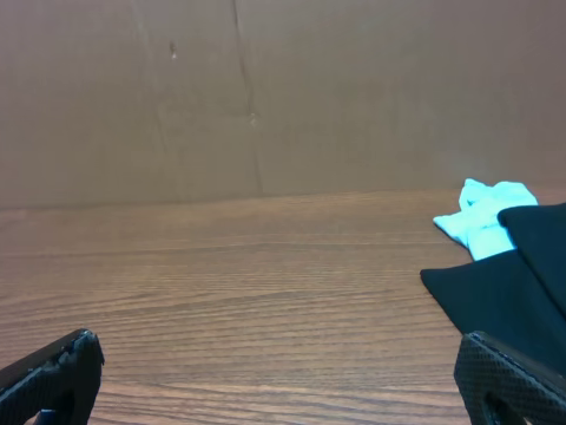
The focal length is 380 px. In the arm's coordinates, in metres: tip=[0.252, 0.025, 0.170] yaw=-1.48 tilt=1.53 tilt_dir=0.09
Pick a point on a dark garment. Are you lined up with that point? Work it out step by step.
Dark garment: at (560, 295)
Going straight down, the gripper lands: below the image
Gap right in the image ≈ 0.231 m
Gap up in the image ≈ 0.196 m
Image right, in the arm's axes = (cos(yaw), sin(yaw)) = (cos(-1.48), sin(-1.48)) = (0.091, -0.996)
Image up, in the arm's axes = (-sin(yaw), cos(yaw)) = (0.996, 0.091)
Move = gap right × image right + gap up × image up = 0.231 × (0.091, -0.996) + 0.196 × (0.996, 0.091) = (0.216, -0.212) m
New position = tip + move = (0.252, 0.025) + (0.216, -0.212) = (0.468, -0.187) m
Length of the move = √(0.216² + (-0.212)²) = 0.303 m
Lined up (within 0.02 m)? 0.303 ≥ 0.02, so no
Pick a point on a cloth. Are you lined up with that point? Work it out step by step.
Cloth: at (472, 226)
Going straight down, the gripper lands: below the image
Gap right in the image ≈ 0.219 m
Gap up in the image ≈ 0.342 m
Image right, in the arm's axes = (cos(yaw), sin(yaw)) = (cos(-1.48), sin(-1.48)) = (0.091, -0.996)
Image up, in the arm's axes = (-sin(yaw), cos(yaw)) = (0.996, 0.091)
Move = gap right × image right + gap up × image up = 0.219 × (0.091, -0.996) + 0.342 × (0.996, 0.091) = (0.361, -0.187) m
New position = tip + move = (0.252, 0.025) + (0.361, -0.187) = (0.613, -0.162) m
Length of the move = √(0.361² + (-0.187)²) = 0.407 m
Lined up (within 0.02 m)? 0.407 ≥ 0.02, so no
